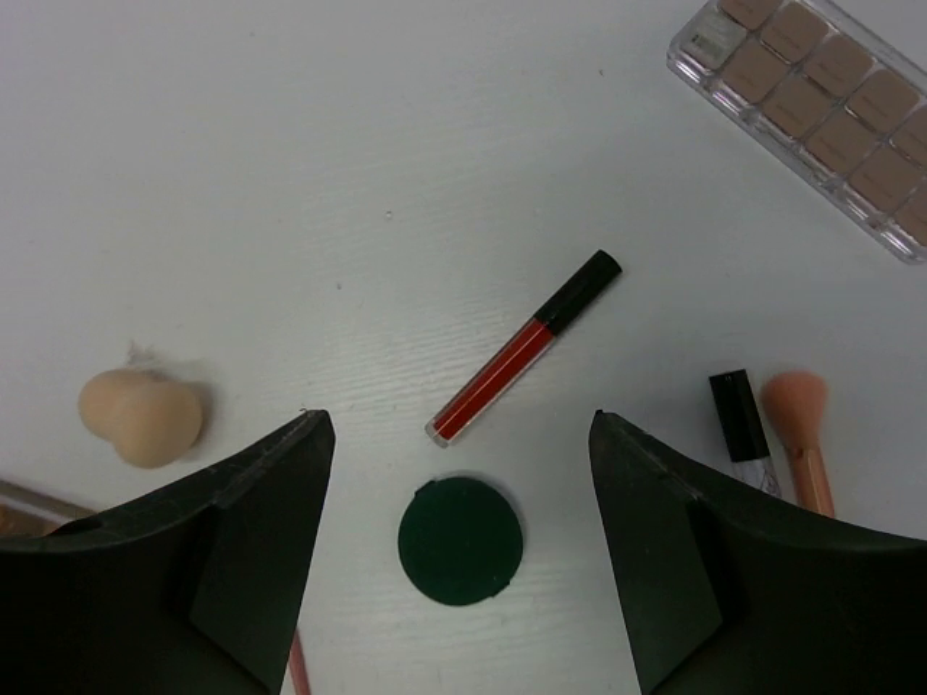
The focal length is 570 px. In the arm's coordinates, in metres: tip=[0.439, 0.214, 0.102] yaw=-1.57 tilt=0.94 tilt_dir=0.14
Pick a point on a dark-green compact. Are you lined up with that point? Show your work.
Dark-green compact: at (461, 539)
Going straight down, the gripper lands at: (504, 410)
Gap right in the image: about -0.018 m
Gap up in the image: about -0.053 m
Image right, in the arm's axes = (cos(yaw), sin(yaw)) = (cos(-1.57), sin(-1.57)) = (0.001, -1.000)
Image up, in the arm's axes = (-sin(yaw), cos(yaw)) = (1.000, 0.001)
Move = gap right * image right + gap up * image up = -0.018 * (0.001, -1.000) + (-0.053) * (1.000, 0.001) = (-0.053, 0.018) m
Target = tip + move = (0.439, 0.214) + (-0.053, 0.018) = (0.386, 0.232) m
Distance to move = sqrt((-0.053)^2 + 0.018^2) = 0.056 m
Lined up (within 0.02 m)? 0.056 >= 0.02, so no
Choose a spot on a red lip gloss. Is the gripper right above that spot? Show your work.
Red lip gloss: at (523, 348)
Going straight down, the gripper lands at: (504, 410)
Gap right in the image: about 0.009 m
Gap up in the image: about 0.025 m
Image right, in the arm's axes = (cos(yaw), sin(yaw)) = (cos(-1.57), sin(-1.57)) = (0.001, -1.000)
Image up, in the arm's axes = (-sin(yaw), cos(yaw)) = (1.000, 0.001)
Move = gap right * image right + gap up * image up = 0.009 * (0.001, -1.000) + 0.025 * (1.000, 0.001) = (0.025, -0.009) m
Target = tip + move = (0.439, 0.214) + (0.025, -0.009) = (0.464, 0.205) m
Distance to move = sqrt(0.025^2 + (-0.009)^2) = 0.027 m
Lined up (within 0.02 m)? 0.027 >= 0.02, so no
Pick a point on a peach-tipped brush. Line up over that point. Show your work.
Peach-tipped brush: at (795, 420)
Going straight down, the gripper lands at: (504, 410)
Gap right in the image: about 0.110 m
Gap up in the image: about -0.003 m
Image right, in the arm's axes = (cos(yaw), sin(yaw)) = (cos(-1.57), sin(-1.57)) = (0.001, -1.000)
Image up, in the arm's axes = (-sin(yaw), cos(yaw)) = (1.000, 0.001)
Move = gap right * image right + gap up * image up = 0.110 * (0.001, -1.000) + (-0.003) * (1.000, 0.001) = (-0.003, -0.110) m
Target = tip + move = (0.439, 0.214) + (-0.003, -0.110) = (0.436, 0.104) m
Distance to move = sqrt((-0.003)^2 + (-0.110)^2) = 0.110 m
Lined up before moving (within 0.02 m)? 0.110 >= 0.02, so no
